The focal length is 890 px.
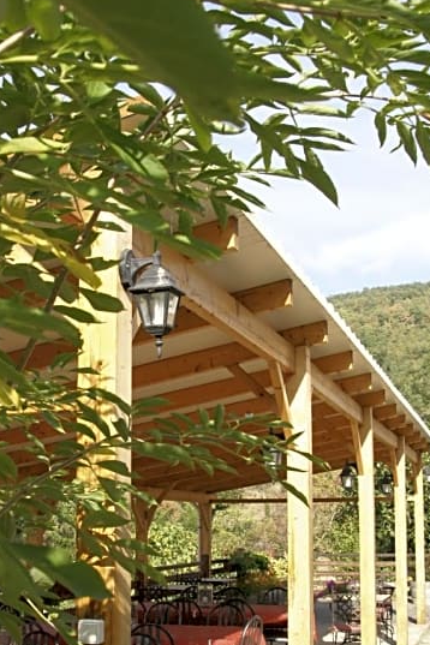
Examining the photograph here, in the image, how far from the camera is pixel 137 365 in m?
7.25

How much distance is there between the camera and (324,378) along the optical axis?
25.2 ft

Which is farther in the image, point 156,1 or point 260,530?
point 260,530

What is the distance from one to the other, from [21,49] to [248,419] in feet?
3.15

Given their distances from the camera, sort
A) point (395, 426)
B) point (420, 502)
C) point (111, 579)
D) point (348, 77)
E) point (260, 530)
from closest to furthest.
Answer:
point (348, 77) < point (111, 579) < point (395, 426) < point (420, 502) < point (260, 530)

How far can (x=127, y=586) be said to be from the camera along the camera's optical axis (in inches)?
119

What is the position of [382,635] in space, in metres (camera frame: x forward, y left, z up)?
(13.24, -2.52, -4.70)

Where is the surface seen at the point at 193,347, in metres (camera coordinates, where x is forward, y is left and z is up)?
(6.90, 0.16, -0.20)

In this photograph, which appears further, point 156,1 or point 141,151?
point 141,151

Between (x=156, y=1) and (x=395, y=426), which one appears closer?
(x=156, y=1)

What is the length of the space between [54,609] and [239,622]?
8077 millimetres

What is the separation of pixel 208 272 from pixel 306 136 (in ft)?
12.4

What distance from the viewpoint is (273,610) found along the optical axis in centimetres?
992

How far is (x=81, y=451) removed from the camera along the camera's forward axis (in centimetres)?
143

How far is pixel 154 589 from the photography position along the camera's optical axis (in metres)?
12.2

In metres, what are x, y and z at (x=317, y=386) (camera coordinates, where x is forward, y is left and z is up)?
(7.26, -0.83, -0.52)

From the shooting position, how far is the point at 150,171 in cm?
80

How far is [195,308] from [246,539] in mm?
23045

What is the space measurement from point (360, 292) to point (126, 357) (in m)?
71.5

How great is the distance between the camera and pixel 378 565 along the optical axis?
16.3m

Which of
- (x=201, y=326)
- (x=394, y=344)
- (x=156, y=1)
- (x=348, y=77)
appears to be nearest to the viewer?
(x=156, y=1)

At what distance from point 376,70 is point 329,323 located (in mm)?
5392

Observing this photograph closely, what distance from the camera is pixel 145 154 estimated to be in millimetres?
836
